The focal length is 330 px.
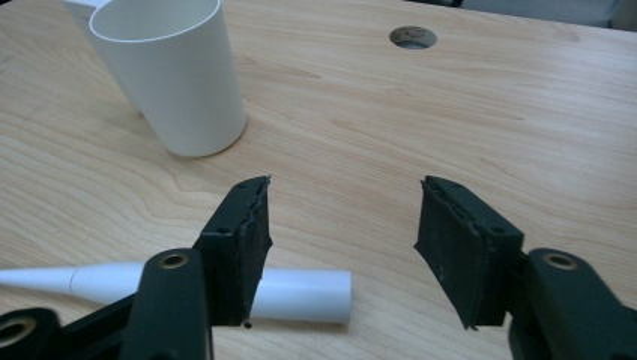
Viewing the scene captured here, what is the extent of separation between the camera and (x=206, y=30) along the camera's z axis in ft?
0.60

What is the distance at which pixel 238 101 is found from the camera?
0.793 feet

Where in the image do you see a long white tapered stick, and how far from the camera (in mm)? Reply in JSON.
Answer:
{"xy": [301, 294], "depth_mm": 160}

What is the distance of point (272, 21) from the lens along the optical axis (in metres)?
0.38

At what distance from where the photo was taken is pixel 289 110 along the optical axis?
0.28 meters

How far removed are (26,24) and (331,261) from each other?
0.50 m

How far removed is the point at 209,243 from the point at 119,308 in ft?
0.07

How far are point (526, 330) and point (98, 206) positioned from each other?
0.25 meters

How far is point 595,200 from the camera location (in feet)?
0.69

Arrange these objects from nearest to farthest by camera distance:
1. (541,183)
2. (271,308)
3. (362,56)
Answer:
(271,308) → (541,183) → (362,56)

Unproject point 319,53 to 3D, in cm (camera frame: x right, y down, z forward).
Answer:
(0.1, -13.0, 33.5)

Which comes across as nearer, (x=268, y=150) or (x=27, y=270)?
(x=27, y=270)

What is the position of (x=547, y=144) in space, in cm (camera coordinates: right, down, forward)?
(17.2, -2.6, 24.3)

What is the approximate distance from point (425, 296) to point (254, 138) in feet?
0.55

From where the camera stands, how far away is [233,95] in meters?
0.23

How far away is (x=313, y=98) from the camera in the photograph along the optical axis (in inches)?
11.38

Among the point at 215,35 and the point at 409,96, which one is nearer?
the point at 215,35

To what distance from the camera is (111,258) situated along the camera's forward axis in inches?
7.82

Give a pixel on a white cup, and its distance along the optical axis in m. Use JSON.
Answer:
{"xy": [178, 74], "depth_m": 0.190}
